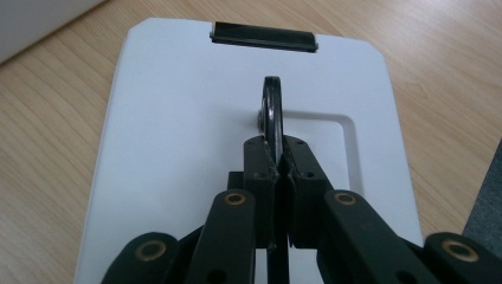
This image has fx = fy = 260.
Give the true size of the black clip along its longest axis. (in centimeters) My estimate is 7.0 centimetres.
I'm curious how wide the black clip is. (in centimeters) That'd be about 1.3 centimetres.
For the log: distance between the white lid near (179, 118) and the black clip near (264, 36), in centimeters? I get 7.6 centimetres.
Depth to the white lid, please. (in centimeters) Roughly 14.9 centimetres.
